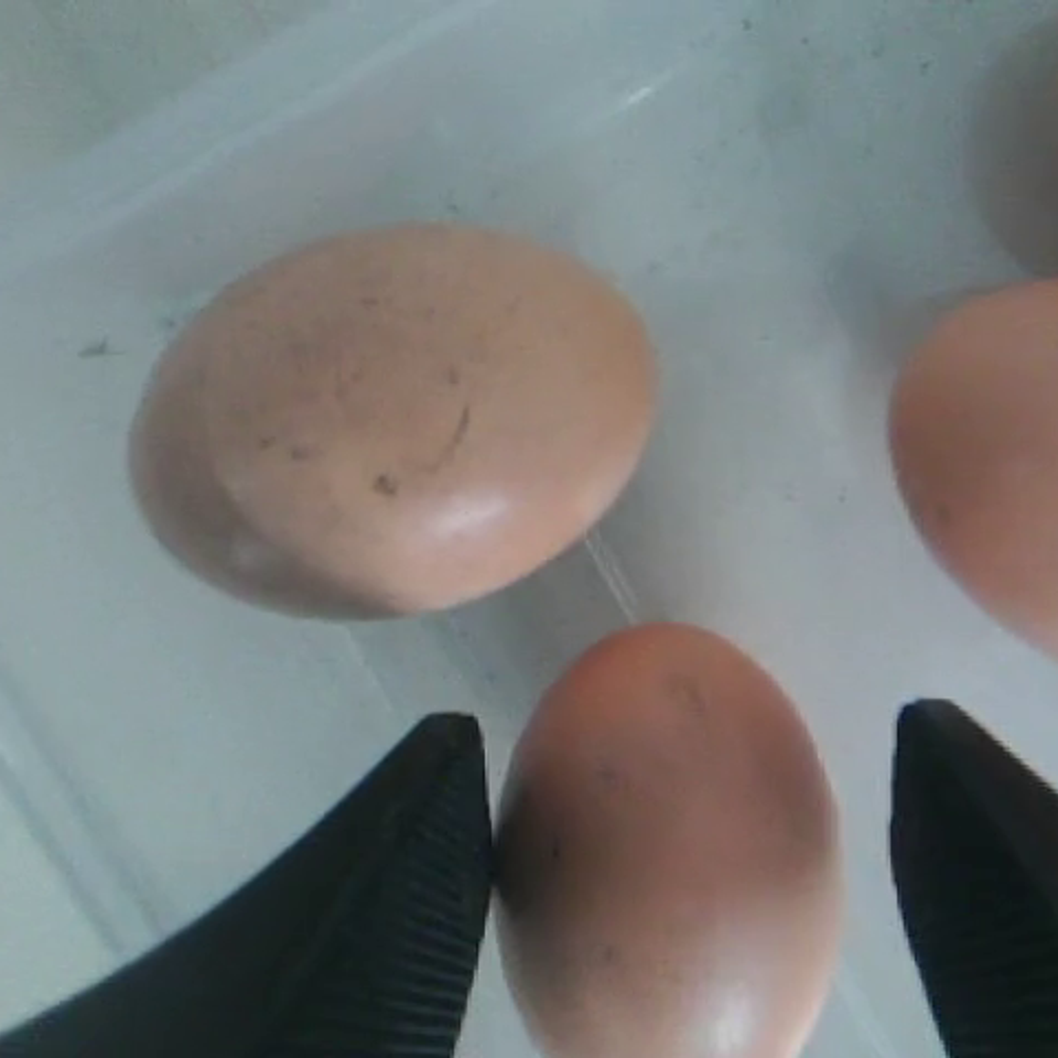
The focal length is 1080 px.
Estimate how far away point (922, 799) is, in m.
0.11
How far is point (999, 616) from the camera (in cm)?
12.0
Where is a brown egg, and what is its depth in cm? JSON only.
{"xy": [673, 891], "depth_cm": 10.9}
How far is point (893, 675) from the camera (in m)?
0.16
